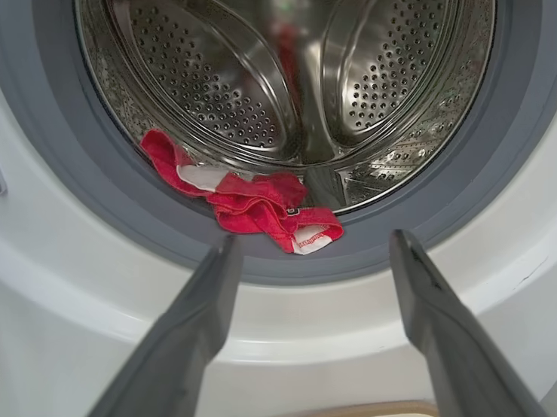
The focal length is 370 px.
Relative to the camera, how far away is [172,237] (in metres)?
0.262

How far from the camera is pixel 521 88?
199 mm

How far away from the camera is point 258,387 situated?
345 millimetres

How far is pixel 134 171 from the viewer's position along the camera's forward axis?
266 millimetres

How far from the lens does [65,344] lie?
30.0cm

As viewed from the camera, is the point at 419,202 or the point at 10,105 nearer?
the point at 10,105

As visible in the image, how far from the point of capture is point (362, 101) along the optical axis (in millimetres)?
509

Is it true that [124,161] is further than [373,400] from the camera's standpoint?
No

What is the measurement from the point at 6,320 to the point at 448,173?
329 millimetres

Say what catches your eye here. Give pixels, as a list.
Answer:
- steel drum (297, 37)

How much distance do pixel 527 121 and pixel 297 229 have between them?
0.178 m

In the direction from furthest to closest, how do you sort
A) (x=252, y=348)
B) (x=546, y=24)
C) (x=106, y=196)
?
(x=252, y=348) → (x=106, y=196) → (x=546, y=24)

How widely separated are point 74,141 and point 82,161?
0.041 feet

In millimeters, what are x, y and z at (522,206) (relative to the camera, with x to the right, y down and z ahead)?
(177, 0, 248)

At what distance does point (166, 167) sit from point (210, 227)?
5.6cm

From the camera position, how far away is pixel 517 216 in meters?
0.253

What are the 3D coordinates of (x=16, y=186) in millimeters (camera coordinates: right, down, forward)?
(-155, -14, 237)

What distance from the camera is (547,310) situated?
0.294 m
